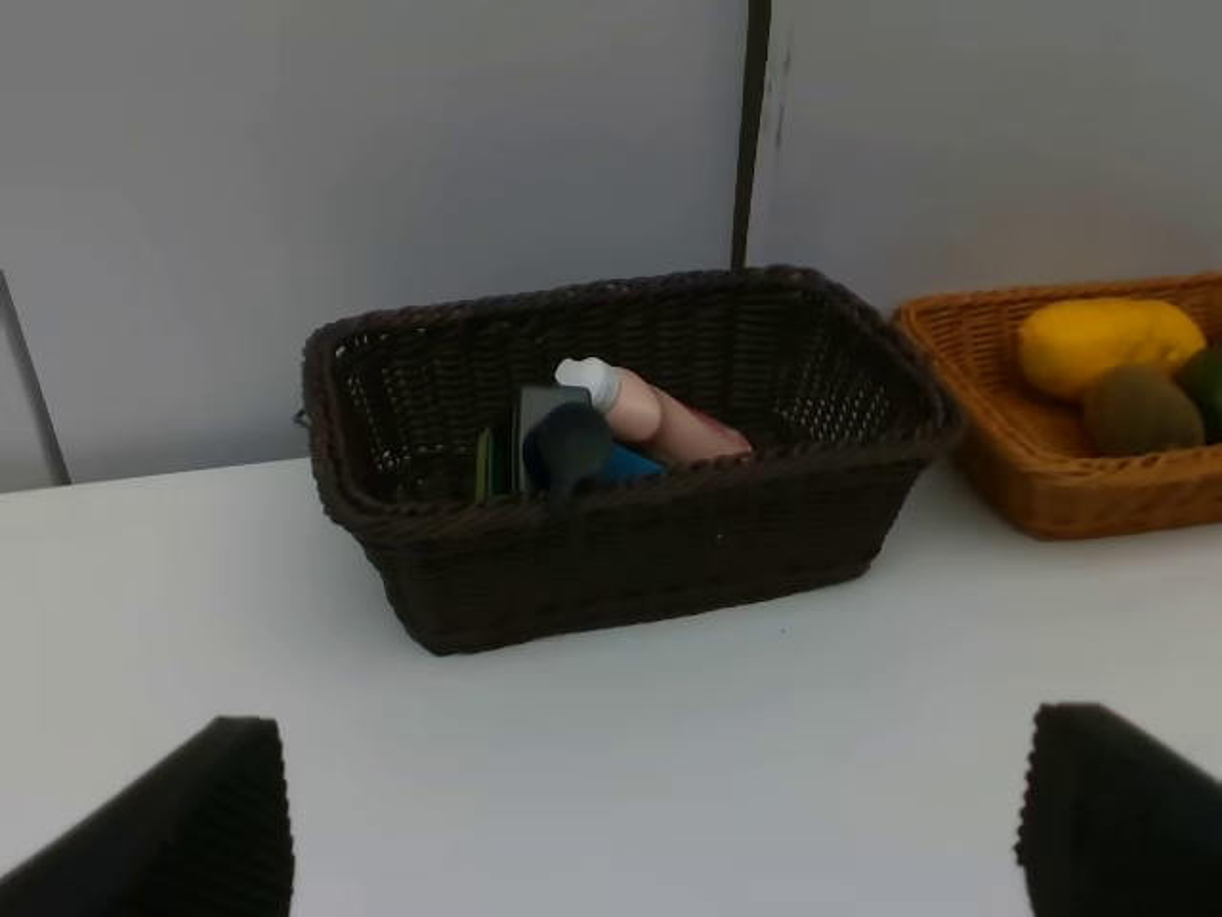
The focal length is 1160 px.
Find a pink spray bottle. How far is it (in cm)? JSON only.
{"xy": [661, 409], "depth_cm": 60.4}
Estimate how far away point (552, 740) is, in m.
0.518
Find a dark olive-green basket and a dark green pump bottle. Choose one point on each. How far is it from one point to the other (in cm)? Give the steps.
Dark olive-green basket: pixel (631, 556), depth ≈ 54.1 cm
Dark green pump bottle: pixel (564, 444), depth ≈ 50.0 cm
Gap across the image ≈ 6.0 cm
Depth gap = 54.1 − 50.0 = 4.1 cm
Straight-line distance = √(gap across the image² + depth gap²) = √(6.0² + 4.1²) = 7.3 cm
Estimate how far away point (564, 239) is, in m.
0.694
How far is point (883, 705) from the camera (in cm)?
52.7
